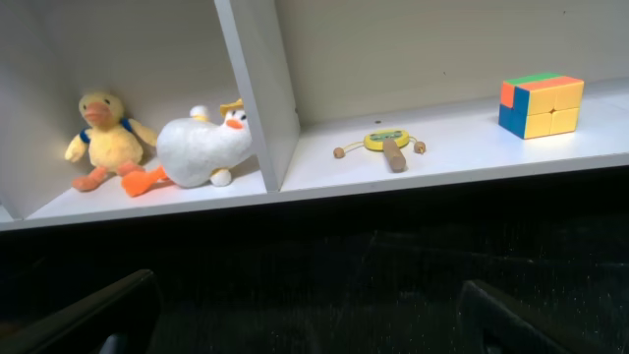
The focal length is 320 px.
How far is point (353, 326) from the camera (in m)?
0.280
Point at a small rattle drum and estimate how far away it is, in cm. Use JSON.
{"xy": [385, 141], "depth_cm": 35.4}
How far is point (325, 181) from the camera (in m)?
0.318
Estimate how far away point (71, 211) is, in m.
0.376
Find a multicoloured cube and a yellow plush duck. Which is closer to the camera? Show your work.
Multicoloured cube: at (541, 97), depth ≈ 30.1 cm
Yellow plush duck: at (110, 139), depth ≈ 43.0 cm
Depths: 30.1 < 43.0
Closer: multicoloured cube
